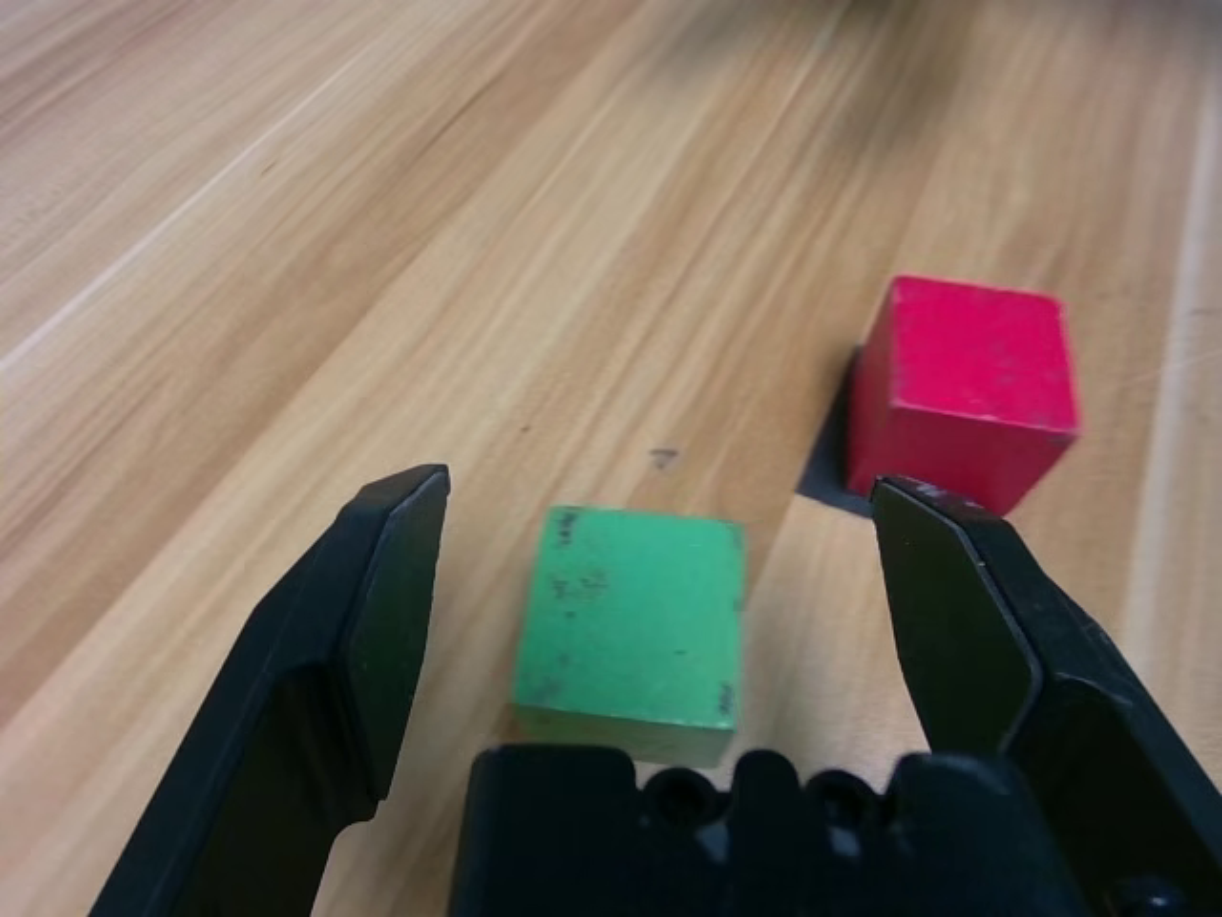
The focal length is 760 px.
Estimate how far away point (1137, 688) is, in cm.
7.6
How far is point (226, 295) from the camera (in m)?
0.241
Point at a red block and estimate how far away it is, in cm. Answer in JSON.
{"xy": [965, 405], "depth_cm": 16.1}
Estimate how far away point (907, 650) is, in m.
0.109
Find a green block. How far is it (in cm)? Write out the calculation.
Location: (631, 654)
Edges: (525, 623), (739, 646)
Apparent size = √((739 - 525)² + (646 - 623)²) = 215 px
True size ≈ 3.9 cm
Depth = focal length × true size / apparent size = 760 × 3.9 / 215 = 13.8 cm
